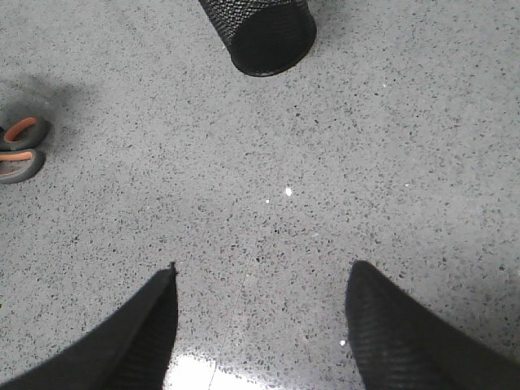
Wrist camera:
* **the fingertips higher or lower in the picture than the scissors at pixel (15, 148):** lower
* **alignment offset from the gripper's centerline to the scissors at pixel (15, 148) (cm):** left: 25.3, down: 3.8
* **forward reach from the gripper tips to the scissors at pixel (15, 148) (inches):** 12.2
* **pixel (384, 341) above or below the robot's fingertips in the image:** below
